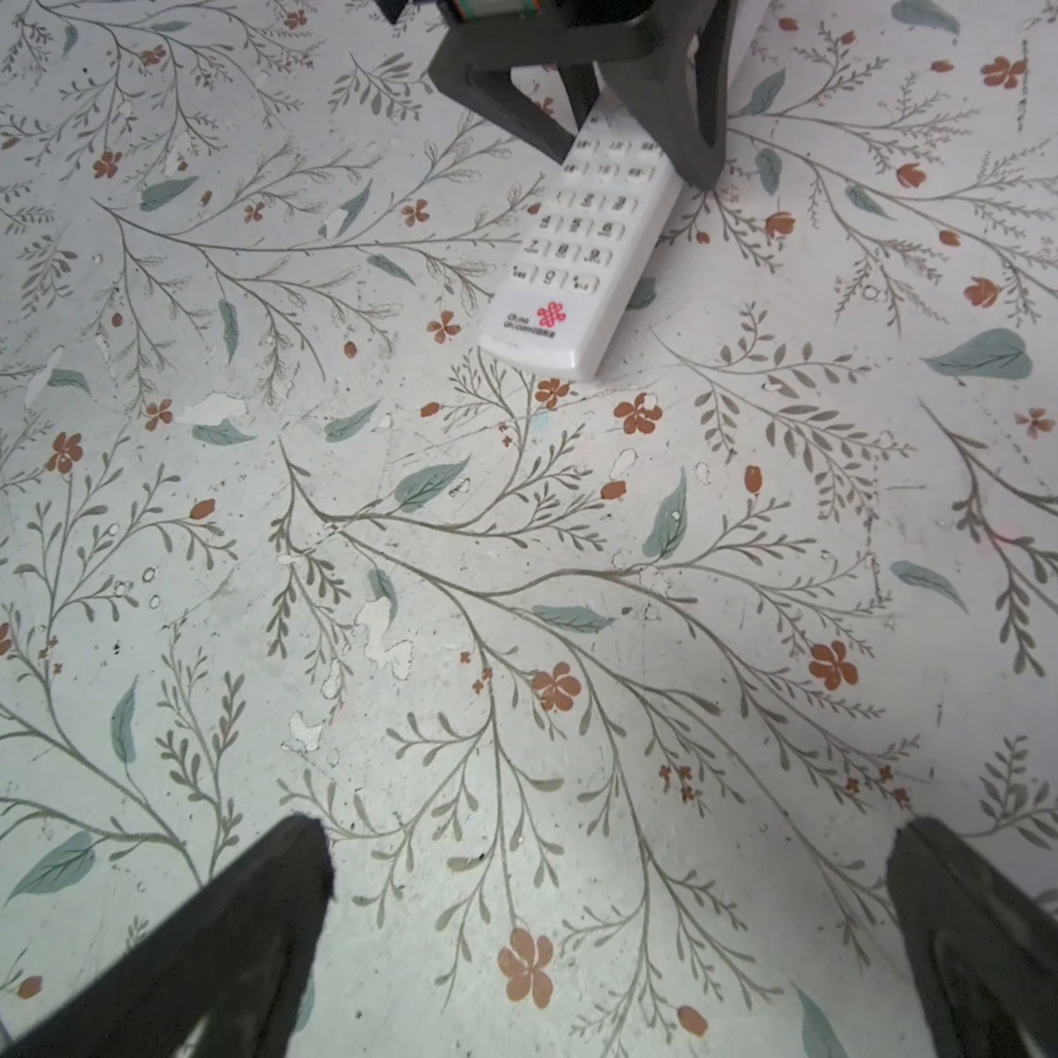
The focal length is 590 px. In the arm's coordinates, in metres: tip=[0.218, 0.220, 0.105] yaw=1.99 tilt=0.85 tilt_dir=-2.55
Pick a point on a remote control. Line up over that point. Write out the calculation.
Remote control: at (577, 266)
Spot straight below the gripper: (666, 807)
Gap right in the image ≈ -0.022 m
Gap up in the image ≈ 0.169 m
Image right, in the arm's axes = (cos(yaw), sin(yaw)) = (cos(1.99), sin(1.99)) = (-0.407, 0.913)
Image up, in the arm's axes = (-sin(yaw), cos(yaw)) = (-0.913, -0.407)
Move = gap right × image right + gap up × image up = -0.022 × (-0.407, 0.913) + 0.169 × (-0.913, -0.407) = (-0.145, -0.089) m
New position = tip + move = (0.218, 0.220) + (-0.145, -0.089) = (0.073, 0.131) m
Distance to move = √((-0.145)² + (-0.089)²) = 0.170 m
Lined up to begin with (within 0.02 m)? 0.170 ≥ 0.02, so no
